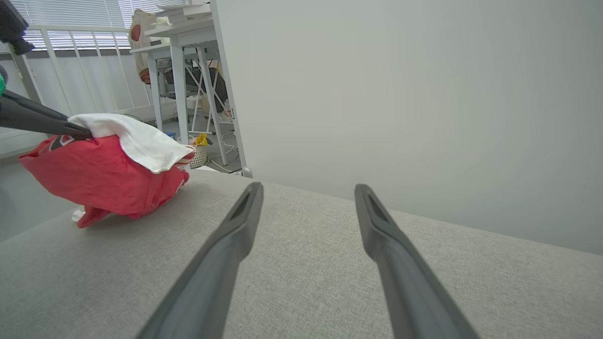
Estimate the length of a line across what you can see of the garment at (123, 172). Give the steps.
True size ≈ 15.3 cm
Edges: (72, 116), (156, 208)
Size in the image = √((156 - 72)² + (208 - 116)²) = 125 px
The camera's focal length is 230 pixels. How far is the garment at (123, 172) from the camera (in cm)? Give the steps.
Depth = focal length · true size / size in the image = 230 · 15.3 / 125 = 28.2 cm
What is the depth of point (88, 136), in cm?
27.0
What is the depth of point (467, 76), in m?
0.394
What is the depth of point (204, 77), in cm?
137.7
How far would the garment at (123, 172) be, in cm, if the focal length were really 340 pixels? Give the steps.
Depth = focal length · true size / size in the image = 340 · 15.3 / 125 = 41.6 cm
